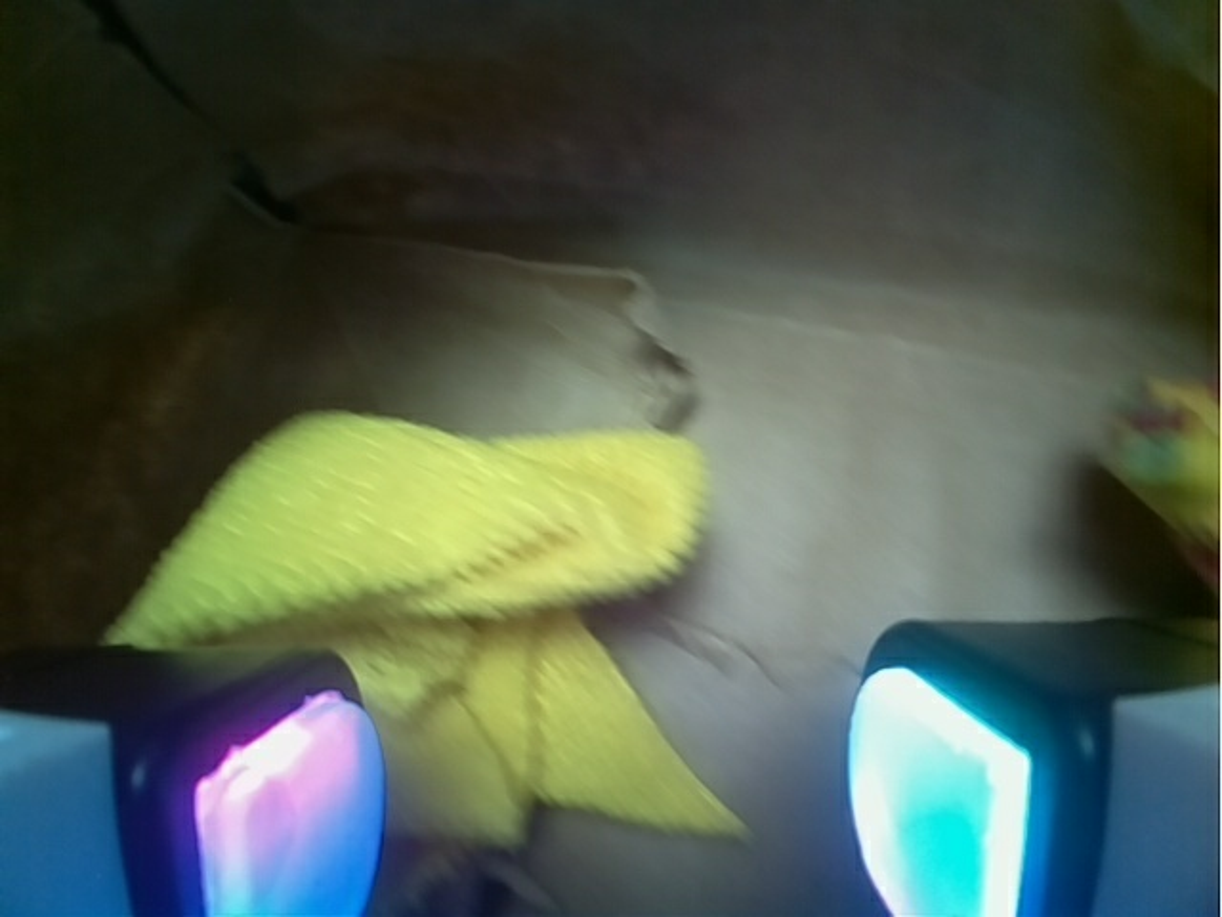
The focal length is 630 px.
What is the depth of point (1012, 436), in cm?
10.6
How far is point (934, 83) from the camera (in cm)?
9.4
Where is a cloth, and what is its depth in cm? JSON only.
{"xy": [434, 554], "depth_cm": 7.8}
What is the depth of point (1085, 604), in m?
0.10
